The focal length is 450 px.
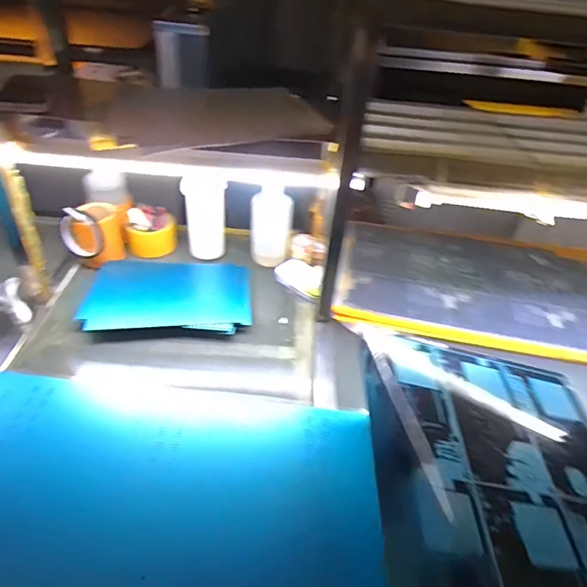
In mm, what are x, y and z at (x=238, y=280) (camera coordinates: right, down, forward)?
(-105, -25, 866)

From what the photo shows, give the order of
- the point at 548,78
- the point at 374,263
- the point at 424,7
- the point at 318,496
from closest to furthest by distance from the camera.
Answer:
1. the point at 318,496
2. the point at 374,263
3. the point at 424,7
4. the point at 548,78

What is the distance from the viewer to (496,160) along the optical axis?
64.7 centimetres

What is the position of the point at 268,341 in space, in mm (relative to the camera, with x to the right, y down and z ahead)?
(-41, 80, 753)

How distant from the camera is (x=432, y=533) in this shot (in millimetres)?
470

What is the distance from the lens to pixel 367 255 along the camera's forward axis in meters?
0.984

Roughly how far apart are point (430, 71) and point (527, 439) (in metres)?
1.405

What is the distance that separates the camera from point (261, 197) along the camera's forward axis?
0.857m

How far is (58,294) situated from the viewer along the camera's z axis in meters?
0.767

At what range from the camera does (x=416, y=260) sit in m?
1.000

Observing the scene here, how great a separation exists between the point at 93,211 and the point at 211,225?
0.219m

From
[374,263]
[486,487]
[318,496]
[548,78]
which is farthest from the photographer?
[548,78]

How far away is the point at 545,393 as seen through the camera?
672mm

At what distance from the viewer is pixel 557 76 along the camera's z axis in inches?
68.12

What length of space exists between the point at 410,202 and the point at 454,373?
256mm

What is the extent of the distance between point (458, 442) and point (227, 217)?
57.1cm

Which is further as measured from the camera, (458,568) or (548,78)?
(548,78)

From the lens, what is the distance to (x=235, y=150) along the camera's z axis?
870mm

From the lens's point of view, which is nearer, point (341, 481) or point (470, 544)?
point (470, 544)

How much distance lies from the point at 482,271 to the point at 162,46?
1161mm

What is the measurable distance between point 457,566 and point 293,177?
0.701 meters

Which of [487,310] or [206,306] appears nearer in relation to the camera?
[206,306]

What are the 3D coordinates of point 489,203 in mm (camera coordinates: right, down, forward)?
(281, -129, 657)
